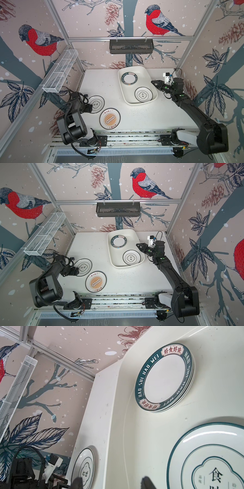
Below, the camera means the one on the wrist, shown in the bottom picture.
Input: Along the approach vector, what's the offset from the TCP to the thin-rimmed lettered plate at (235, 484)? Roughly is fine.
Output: 84 millimetres
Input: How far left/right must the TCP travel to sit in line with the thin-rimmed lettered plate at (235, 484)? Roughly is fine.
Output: right: 186 millimetres
